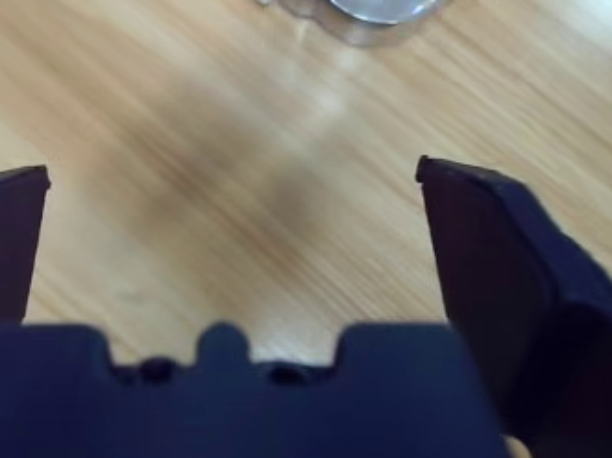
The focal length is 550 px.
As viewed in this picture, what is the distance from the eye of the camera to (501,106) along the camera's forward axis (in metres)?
0.28

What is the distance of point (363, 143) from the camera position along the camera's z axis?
0.891 ft

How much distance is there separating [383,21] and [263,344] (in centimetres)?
15.8

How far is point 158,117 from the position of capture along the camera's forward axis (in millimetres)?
258

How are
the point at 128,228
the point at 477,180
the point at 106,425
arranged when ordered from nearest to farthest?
the point at 106,425, the point at 477,180, the point at 128,228

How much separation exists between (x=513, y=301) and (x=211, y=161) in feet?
0.62

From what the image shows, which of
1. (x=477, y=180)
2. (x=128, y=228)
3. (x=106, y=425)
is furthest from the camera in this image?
(x=128, y=228)

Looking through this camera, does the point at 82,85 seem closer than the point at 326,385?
No

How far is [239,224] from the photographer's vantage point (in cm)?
25.8

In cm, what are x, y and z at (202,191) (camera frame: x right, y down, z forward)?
(-4.9, -1.8, 25.7)

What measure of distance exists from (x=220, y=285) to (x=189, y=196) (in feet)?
0.15

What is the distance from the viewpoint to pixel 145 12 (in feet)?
0.86

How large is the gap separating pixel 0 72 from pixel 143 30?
0.242 ft

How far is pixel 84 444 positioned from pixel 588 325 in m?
0.07

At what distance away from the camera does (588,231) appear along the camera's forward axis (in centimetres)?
28.2

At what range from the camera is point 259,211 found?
0.854 feet

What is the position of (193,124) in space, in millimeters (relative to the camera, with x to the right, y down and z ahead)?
(-54, -51, 260)

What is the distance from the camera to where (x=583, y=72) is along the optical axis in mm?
291

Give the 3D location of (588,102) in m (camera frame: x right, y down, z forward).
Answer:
(0.137, -0.063, 0.290)

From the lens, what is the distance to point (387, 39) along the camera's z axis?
10.77 inches

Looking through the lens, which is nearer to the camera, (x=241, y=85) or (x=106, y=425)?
(x=106, y=425)

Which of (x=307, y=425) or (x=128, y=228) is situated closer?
(x=307, y=425)

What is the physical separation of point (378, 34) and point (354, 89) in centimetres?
2.8
